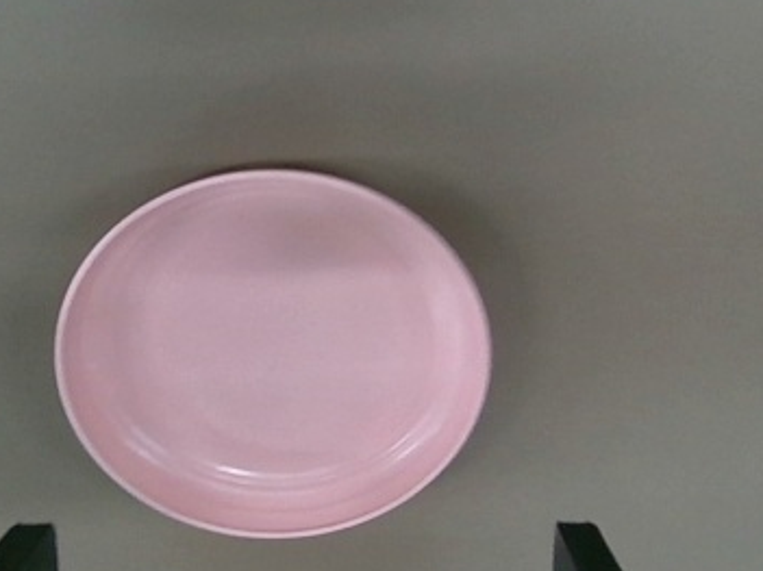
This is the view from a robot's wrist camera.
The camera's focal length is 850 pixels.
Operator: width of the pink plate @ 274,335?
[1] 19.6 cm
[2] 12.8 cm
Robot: [1] 19.6 cm
